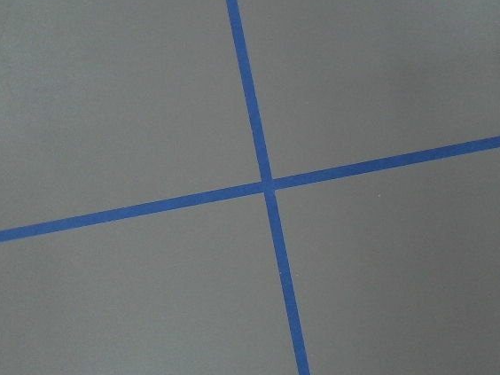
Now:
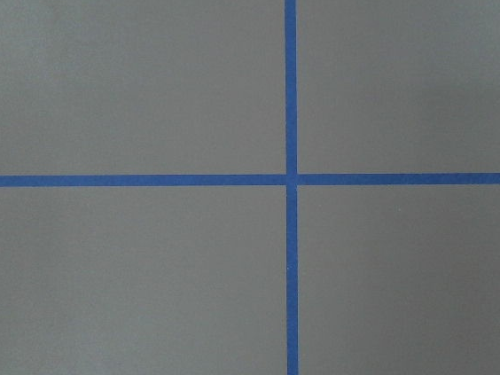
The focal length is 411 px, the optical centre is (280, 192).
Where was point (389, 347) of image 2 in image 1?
[394, 332]
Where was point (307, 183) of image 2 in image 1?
[283, 186]
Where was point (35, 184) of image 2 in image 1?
[20, 237]
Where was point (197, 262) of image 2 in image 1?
[191, 284]
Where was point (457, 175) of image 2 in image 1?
[430, 151]
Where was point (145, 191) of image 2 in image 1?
[128, 223]
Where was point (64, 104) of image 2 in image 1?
[33, 153]
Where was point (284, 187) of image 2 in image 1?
[262, 194]
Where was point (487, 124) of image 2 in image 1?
[450, 95]
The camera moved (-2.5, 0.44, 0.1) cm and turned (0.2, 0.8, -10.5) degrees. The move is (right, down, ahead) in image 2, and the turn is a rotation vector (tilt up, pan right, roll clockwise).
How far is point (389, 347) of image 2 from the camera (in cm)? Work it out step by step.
Same point in image 1: (394, 332)
Lens distortion: small
Corrected for the turn = (394, 332) rotated by (-0.2, -0.8, 10.5) degrees = (361, 351)
Shift in x = 361 - 389 = -28 px
Pixels from centre = 361 - 280 = 81 px
Depth = (focal length · move right - pixels from centre · move ahead) / shift = (411 · (-2.5) - 81 · 0.1) / (-28) = (-1027.5 - 8.1) / (-28) = -1035.6 / (-28) = 37.0 cm
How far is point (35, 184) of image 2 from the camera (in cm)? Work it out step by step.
Same point in image 1: (20, 237)
Lens distortion: small
Corrected for the turn = (20, 237) rotated by (-0.2, -0.8, 10.5) degrees = (8, 190)
Shift in x = 8 - 35 = -27 px
Pixels from centre = 8 - 280 = -272 px
Depth = (focal length · move right - pixels from centre · move ahead) / shift = (411 · (-2.5) - (-272) · 0.1) / (-27) = (-1027.5 - (-27.2)) / (-27) = -1000.3 / (-27) = 37.0 cm
